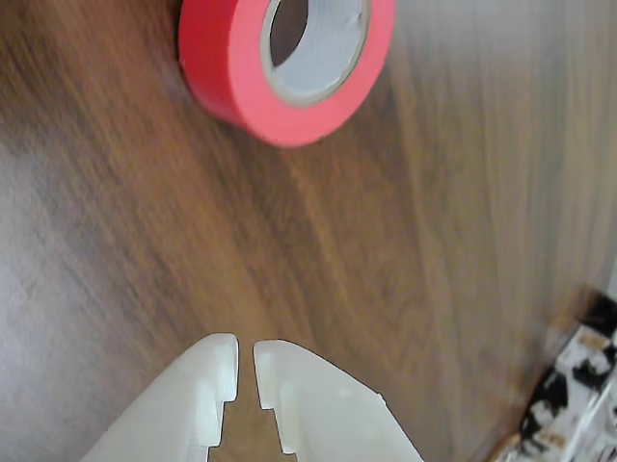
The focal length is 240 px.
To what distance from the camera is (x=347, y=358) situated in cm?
25.6

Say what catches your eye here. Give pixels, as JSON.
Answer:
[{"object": "tape", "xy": [253, 90]}]

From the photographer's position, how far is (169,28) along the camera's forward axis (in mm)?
125
